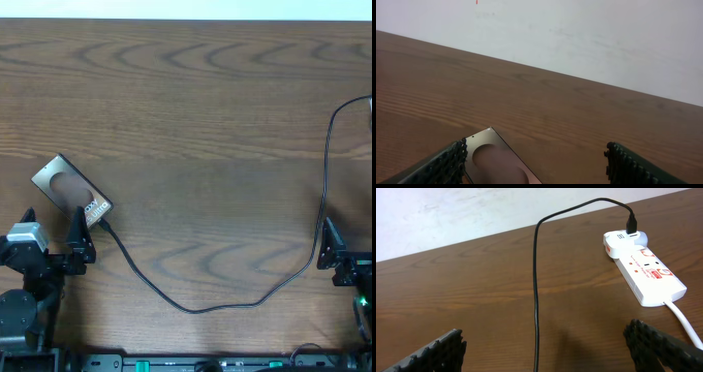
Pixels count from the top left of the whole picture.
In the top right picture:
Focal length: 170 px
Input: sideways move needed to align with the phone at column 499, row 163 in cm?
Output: left: 6.3 cm
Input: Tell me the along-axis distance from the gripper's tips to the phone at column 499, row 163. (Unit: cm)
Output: 10.6 cm
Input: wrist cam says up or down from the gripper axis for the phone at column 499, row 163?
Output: down
